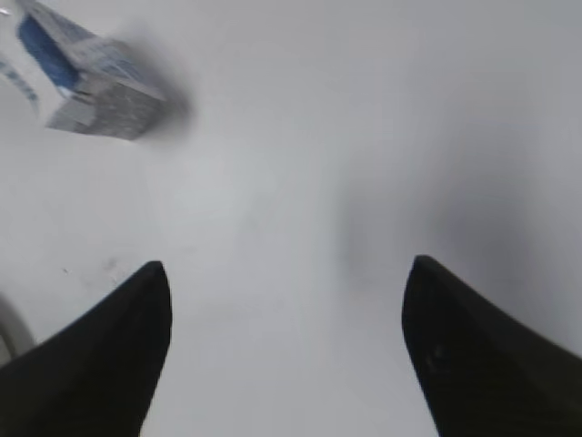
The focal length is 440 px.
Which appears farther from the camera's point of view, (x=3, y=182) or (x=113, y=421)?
(x=3, y=182)

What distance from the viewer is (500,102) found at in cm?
28.1

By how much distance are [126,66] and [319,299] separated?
19.5 centimetres

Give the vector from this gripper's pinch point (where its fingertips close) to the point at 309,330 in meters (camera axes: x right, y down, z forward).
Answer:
(0.013, 0.064, 0.188)

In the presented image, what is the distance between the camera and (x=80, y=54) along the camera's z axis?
8.88 inches

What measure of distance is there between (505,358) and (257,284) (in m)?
0.241

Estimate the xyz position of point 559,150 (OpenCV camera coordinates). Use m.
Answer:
(0.168, -0.032, 0.283)

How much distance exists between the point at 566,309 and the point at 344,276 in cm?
14.7

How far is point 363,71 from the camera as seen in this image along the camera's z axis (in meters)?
0.284

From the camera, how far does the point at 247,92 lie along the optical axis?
290 millimetres

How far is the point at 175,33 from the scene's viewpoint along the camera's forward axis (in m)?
0.288

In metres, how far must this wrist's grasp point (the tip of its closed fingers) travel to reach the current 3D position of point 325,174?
0.179

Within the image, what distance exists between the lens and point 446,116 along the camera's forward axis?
284mm

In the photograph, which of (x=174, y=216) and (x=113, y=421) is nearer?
(x=113, y=421)

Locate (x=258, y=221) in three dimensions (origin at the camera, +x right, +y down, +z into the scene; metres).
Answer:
(-0.023, 0.013, 0.301)

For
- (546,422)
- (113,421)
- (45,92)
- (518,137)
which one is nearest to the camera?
(546,422)

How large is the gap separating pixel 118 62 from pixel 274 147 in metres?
0.106

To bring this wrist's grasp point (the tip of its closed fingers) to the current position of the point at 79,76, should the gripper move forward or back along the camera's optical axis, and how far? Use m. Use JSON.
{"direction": "forward", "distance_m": 0.091}

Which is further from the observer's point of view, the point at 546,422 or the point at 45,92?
the point at 45,92

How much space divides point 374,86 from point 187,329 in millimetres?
207

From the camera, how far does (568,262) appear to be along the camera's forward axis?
0.960 feet

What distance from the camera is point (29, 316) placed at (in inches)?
12.55

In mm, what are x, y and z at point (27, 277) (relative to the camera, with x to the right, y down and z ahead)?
(-185, 53, 315)

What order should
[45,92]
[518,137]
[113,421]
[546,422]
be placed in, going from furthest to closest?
[518,137]
[45,92]
[113,421]
[546,422]

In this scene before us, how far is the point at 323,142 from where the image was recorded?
29.1 centimetres

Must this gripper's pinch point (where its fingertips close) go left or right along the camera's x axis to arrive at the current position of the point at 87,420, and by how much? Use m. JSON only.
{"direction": "left", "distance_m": 0.032}

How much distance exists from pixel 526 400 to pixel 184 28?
0.281 m
